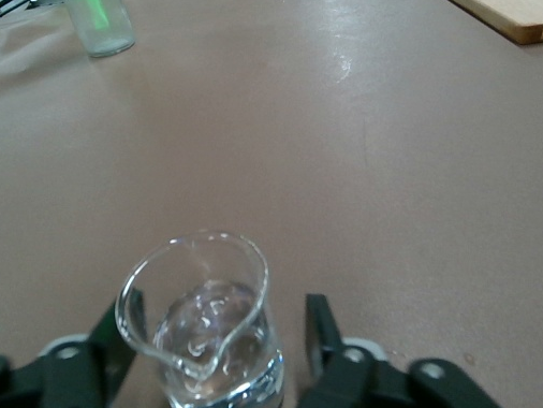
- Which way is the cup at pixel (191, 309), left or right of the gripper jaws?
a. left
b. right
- a. left
